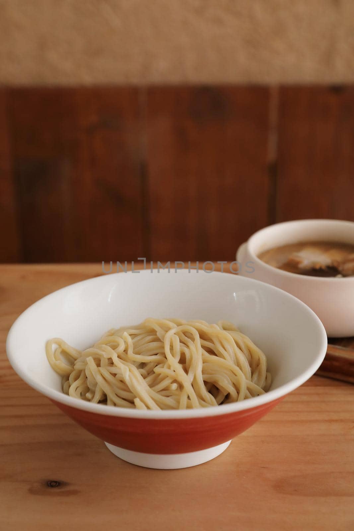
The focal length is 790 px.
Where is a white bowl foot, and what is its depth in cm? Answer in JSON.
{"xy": [168, 458], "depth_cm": 52.3}
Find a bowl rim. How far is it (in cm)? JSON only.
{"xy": [168, 412], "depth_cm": 46.0}
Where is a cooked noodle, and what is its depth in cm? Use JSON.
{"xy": [163, 366], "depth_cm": 56.3}
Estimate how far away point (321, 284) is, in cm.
62.8
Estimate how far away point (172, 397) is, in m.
0.541
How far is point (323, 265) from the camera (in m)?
0.713
